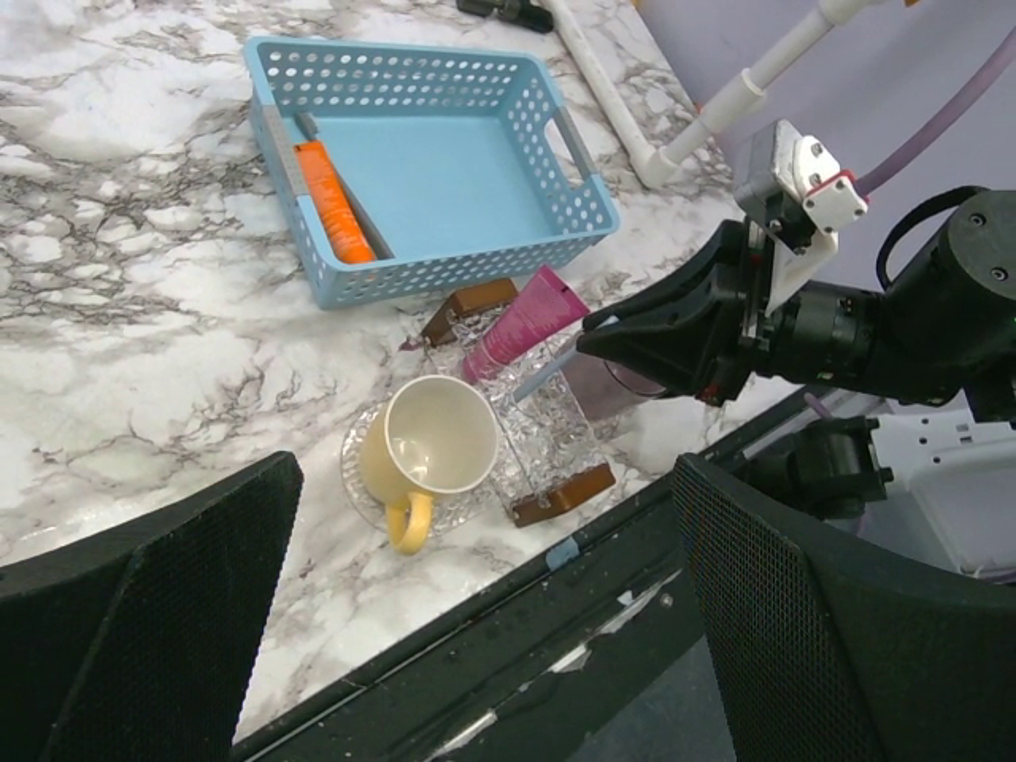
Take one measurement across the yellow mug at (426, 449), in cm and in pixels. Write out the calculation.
Real size ≈ 10.1 cm
Opposite edges: (381, 500), (478, 393)
Size in pixels = √((478 − 381)² + (500 − 393)²) = 144 px
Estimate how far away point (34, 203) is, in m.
0.439
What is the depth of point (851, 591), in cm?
7.3
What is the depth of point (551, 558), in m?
0.535
